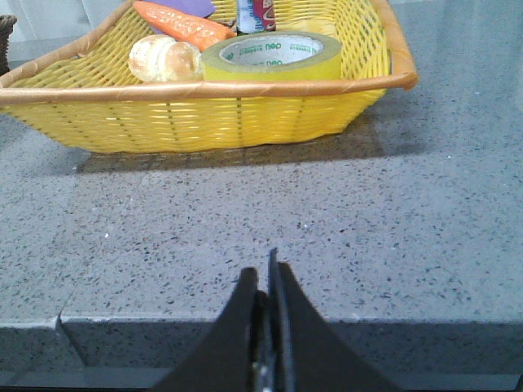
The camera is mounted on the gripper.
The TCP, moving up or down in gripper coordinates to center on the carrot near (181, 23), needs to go 8.3 cm up.
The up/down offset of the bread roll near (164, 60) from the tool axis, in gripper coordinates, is 4.9 cm up.
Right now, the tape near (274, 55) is 28.9 cm from the gripper tips.
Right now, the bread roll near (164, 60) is 31.8 cm from the gripper tips.
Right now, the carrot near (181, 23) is 39.1 cm from the gripper tips.
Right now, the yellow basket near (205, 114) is 18.5 cm from the gripper tips.
